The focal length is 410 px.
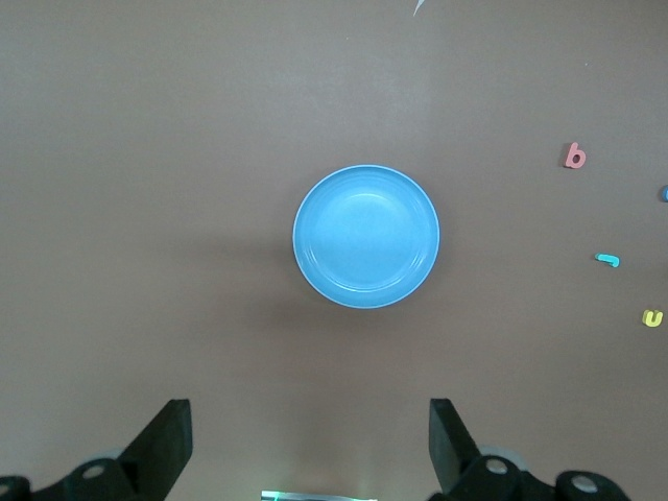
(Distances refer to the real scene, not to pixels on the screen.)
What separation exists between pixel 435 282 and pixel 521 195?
168 millimetres

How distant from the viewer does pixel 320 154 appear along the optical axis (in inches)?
21.39

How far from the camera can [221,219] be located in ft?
1.845

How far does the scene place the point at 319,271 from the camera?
566 millimetres

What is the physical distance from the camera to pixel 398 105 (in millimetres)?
529

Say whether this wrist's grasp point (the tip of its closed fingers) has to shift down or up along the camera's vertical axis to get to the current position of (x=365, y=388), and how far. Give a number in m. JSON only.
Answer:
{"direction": "down", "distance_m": 0.144}

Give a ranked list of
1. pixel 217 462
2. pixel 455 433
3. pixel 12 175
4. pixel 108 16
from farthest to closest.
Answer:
pixel 217 462 > pixel 12 175 > pixel 108 16 > pixel 455 433

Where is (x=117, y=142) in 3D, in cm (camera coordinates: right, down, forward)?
(-29.4, -15.1, 53.7)

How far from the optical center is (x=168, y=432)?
12.9 centimetres

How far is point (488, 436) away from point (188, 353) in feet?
1.605

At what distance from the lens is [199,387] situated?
0.620 m

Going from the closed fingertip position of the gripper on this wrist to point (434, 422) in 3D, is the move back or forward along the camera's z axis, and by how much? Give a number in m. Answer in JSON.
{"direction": "back", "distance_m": 0.022}

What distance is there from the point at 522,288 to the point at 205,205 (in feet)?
1.538

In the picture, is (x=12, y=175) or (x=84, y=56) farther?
(x=12, y=175)

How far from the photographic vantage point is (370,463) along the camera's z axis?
0.652m

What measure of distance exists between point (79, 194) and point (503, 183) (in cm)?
58.3

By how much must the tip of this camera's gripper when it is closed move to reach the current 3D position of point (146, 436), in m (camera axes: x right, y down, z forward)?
(-0.047, -0.007, -0.043)

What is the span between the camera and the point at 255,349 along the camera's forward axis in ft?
1.988

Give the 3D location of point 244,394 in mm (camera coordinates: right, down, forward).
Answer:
(-143, 214, 622)

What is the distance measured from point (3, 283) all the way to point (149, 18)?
1.399ft

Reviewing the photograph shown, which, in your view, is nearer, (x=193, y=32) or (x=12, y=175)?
(x=193, y=32)

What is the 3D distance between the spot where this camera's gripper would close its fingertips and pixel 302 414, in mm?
506

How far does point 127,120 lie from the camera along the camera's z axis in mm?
531

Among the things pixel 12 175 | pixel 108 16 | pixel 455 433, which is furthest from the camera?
pixel 12 175

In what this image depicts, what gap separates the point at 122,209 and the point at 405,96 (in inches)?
16.29

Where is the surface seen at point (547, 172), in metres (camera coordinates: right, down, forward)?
(0.288, -0.113, 0.551)

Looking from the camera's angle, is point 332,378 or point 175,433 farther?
point 332,378
